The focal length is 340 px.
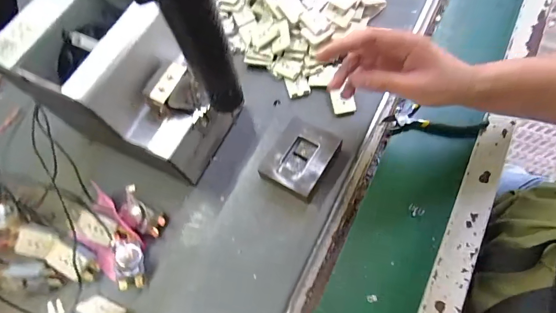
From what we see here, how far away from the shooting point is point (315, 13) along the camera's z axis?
0.45m

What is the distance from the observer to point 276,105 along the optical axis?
0.44 m

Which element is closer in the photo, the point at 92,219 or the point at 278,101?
the point at 92,219

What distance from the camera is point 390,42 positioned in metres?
0.31

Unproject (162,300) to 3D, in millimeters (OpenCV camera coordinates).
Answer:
(-121, 151, 353)

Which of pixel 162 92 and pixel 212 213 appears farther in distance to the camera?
pixel 212 213

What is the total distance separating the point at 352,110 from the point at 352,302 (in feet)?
0.73

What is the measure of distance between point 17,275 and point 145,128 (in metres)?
0.20

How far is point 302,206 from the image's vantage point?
382 mm

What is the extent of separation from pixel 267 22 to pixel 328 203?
0.823ft

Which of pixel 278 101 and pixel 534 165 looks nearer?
pixel 278 101

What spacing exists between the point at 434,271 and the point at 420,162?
0.447ft

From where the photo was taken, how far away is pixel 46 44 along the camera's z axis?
33.5cm

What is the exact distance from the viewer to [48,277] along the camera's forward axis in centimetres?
36.0

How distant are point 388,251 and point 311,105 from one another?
200mm

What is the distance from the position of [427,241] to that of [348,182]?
0.11 meters

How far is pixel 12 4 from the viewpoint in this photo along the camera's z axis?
449 millimetres

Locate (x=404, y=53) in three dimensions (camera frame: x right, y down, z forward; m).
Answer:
(0.116, -0.094, 0.312)

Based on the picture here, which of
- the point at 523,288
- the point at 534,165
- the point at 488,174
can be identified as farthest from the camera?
the point at 534,165

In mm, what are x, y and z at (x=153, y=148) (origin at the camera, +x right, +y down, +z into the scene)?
(-122, -7, 343)

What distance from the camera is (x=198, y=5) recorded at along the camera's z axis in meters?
0.22

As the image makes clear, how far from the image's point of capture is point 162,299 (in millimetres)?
354

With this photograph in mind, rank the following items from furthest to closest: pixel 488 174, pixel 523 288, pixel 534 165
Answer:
pixel 534 165 > pixel 488 174 > pixel 523 288
